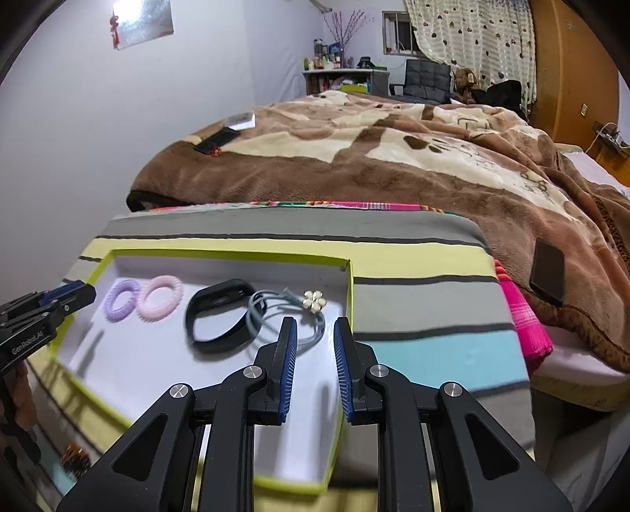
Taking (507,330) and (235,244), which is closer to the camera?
(507,330)

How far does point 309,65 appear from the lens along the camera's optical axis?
1819mm

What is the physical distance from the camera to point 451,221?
0.240 metres

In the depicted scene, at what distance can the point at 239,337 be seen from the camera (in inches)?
6.24

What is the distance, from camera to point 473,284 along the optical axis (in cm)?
18.1

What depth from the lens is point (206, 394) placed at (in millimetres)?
69

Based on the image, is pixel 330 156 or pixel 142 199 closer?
pixel 330 156

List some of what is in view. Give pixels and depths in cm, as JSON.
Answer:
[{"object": "cream flower charm", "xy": [314, 301], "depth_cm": 17.2}]

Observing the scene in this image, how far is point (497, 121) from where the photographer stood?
70.2cm

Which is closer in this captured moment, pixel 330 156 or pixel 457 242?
pixel 457 242

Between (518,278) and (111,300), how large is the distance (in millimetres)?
542

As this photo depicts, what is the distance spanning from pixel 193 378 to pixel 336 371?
0.336 ft

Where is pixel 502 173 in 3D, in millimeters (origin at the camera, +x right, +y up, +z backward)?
(505, 243, -467)

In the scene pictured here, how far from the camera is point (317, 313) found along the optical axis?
0.568ft

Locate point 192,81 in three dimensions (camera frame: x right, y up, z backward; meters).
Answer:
(-0.797, 1.202, -1.103)

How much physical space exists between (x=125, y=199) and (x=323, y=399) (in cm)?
157.8

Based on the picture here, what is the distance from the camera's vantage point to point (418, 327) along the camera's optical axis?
0.535 feet

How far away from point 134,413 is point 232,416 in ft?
0.488
